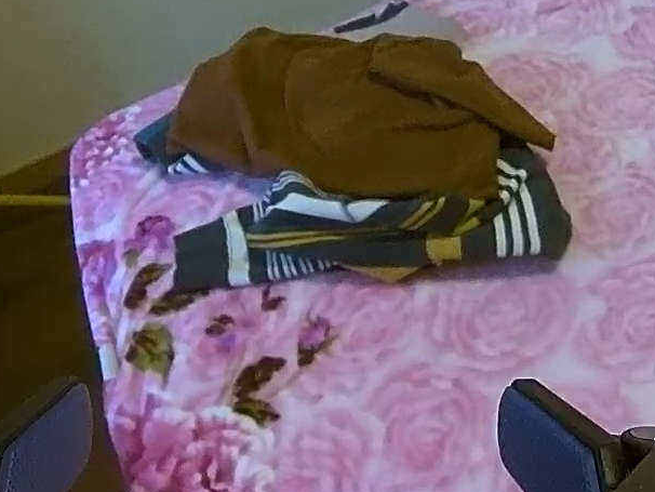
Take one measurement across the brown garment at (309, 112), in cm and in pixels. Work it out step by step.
Physical span: about 40.1 cm
Opposite edges: (179, 105), (543, 126)
Span in the image = sqrt((543 - 179)^2 + (126 - 105)^2) = 365 px
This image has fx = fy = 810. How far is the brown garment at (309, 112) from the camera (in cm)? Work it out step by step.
Depth = focal length * physical span / span in the image = 810 * 40.1 / 365 = 89.0 cm
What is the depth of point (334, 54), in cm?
91.8
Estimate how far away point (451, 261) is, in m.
0.741
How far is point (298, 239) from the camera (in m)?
0.740
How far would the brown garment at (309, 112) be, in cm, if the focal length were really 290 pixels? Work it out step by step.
Depth = focal length * physical span / span in the image = 290 * 40.1 / 365 = 31.9 cm
